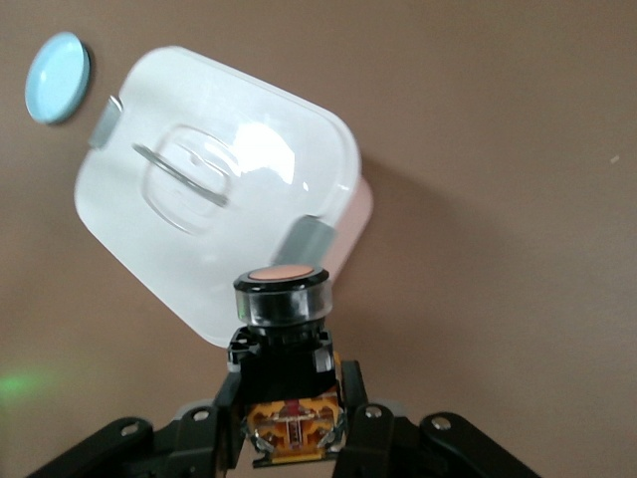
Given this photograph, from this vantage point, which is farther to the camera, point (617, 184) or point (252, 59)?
point (252, 59)

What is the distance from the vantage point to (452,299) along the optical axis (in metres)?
0.41

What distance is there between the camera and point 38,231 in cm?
74.0

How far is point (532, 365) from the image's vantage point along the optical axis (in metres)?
0.37

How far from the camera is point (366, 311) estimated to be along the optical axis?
1.471ft

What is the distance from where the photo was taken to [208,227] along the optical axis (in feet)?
1.22

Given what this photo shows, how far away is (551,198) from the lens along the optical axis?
1.268 feet

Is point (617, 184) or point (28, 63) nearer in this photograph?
point (617, 184)

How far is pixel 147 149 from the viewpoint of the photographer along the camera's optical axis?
0.42 m

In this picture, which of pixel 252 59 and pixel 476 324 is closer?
pixel 476 324

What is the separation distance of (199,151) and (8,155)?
0.71 m

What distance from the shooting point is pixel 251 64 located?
1.884ft

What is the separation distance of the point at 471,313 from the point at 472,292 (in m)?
0.02

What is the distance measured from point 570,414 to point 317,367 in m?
0.35

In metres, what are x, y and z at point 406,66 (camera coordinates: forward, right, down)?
(0.472, 0.106, -0.215)

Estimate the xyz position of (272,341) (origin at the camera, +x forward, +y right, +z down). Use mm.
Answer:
(126, -16, 33)

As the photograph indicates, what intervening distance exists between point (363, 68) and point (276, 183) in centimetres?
25.0

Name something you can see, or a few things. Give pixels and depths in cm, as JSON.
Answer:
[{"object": "orange switch", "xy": [281, 300], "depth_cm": 12.2}]
